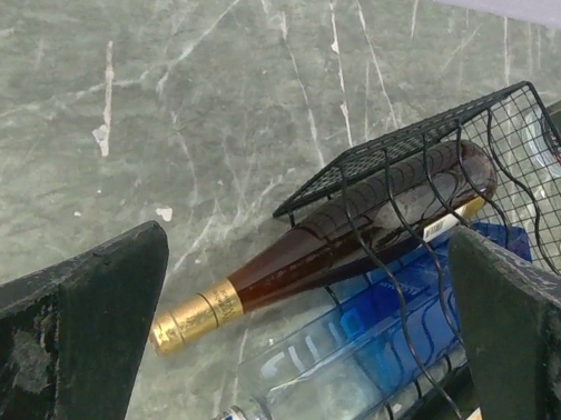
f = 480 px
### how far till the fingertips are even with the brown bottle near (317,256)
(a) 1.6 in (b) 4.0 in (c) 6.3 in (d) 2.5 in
b

